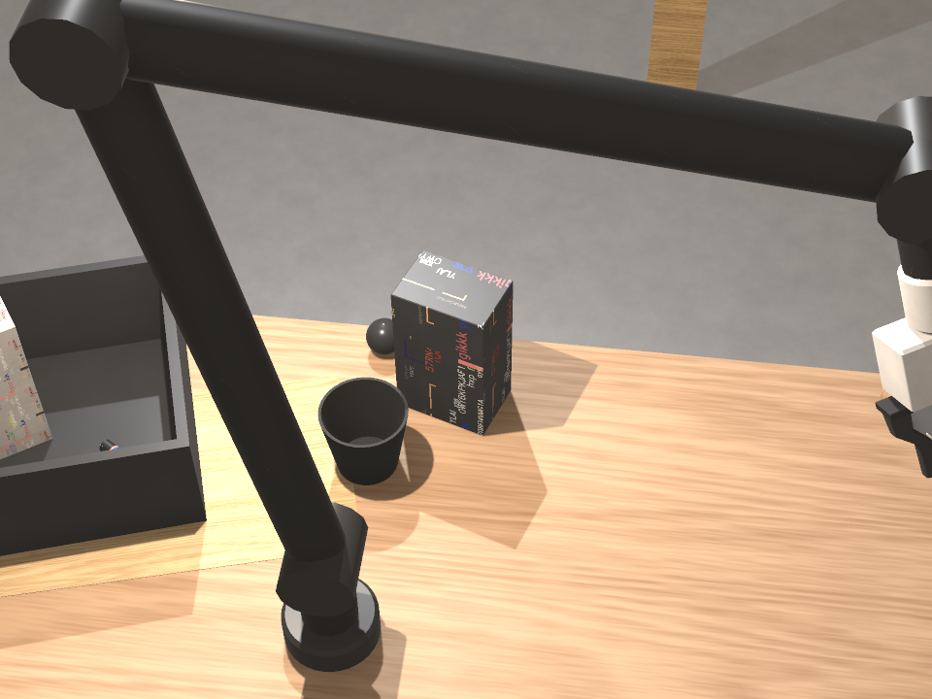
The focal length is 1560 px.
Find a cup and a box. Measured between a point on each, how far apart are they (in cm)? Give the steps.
Cup: pixel (364, 423), depth: about 158.9 cm
Box: pixel (452, 341), depth: about 151.6 cm
Difference across the image: about 12.3 cm
Depth difference = 158.9 - 151.6 = 7.3 cm
Straight-line distance = sqrt(difference across the image^2 + depth difference^2) = sqrt(12.3^2 + 7.3^2) = 14.3 cm
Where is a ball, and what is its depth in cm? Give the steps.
Location: (381, 336)
Edges: (378, 319), (380, 354)
Span in the image = sqrt((380 - 378)^2 + (354 - 319)^2) = 35 px
Physical span: about 3.7 cm
Depth = focal length * physical span / span in the image = 1560 * 3.7 / 35 = 164.9 cm
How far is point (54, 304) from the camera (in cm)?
162.3
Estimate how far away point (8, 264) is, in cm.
296.3
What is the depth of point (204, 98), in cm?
328.3
